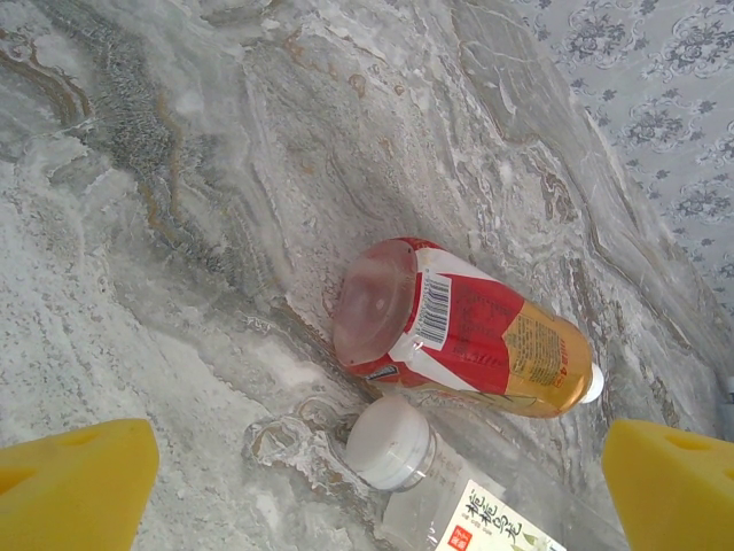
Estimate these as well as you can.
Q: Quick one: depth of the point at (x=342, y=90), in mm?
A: ~274 millimetres
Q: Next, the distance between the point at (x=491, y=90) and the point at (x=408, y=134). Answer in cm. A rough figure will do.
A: ~11 centimetres
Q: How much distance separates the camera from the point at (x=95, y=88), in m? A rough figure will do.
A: ~0.19 metres
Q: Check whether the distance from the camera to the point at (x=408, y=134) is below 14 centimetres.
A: no
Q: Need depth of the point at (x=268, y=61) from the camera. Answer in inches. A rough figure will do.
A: ~10 inches
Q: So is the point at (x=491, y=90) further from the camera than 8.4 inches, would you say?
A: yes
